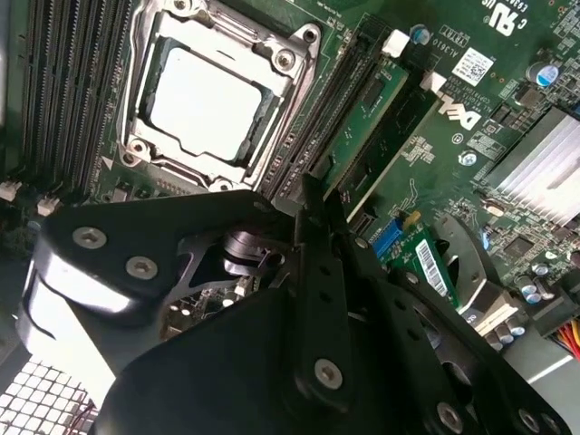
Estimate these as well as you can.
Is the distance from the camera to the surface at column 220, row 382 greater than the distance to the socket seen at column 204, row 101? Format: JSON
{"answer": false}
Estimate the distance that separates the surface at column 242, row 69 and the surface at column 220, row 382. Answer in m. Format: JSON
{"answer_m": 0.129}
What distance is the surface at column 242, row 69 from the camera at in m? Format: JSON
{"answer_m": 0.153}
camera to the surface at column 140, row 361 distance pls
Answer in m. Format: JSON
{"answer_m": 0.060}
